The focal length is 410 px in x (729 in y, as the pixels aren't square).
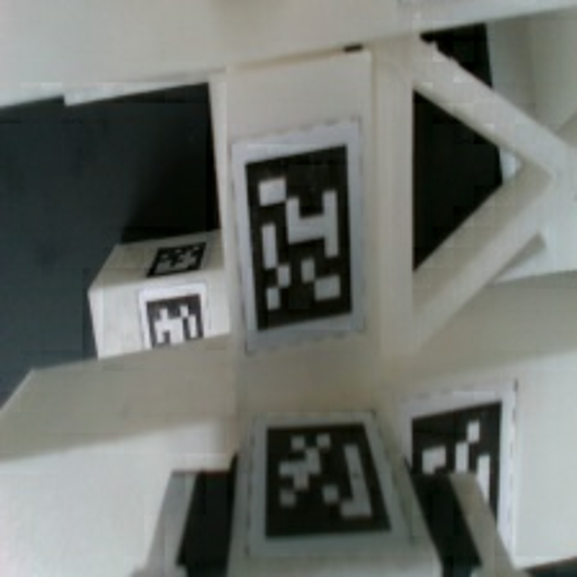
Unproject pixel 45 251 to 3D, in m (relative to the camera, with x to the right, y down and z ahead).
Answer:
(-0.108, -0.008, 0.178)

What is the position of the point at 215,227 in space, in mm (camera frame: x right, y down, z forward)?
(-35, -14, 182)

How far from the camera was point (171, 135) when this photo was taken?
173mm

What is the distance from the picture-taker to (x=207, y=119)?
0.568ft

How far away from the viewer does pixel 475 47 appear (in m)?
0.174

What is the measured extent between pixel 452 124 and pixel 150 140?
13.0 centimetres

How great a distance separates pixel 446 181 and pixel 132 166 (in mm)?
138

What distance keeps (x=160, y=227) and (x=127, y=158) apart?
0.83 inches

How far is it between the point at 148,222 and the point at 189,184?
0.021 meters

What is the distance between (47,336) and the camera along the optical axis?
0.185 meters

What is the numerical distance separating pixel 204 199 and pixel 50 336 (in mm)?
79

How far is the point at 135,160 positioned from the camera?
17.4cm

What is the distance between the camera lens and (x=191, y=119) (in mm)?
172

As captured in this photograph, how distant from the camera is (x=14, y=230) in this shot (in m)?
0.176

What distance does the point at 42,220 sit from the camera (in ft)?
0.578

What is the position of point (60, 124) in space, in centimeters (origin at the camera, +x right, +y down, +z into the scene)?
(-9.6, -3.7, 17.0)

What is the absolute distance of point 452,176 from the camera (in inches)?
7.20
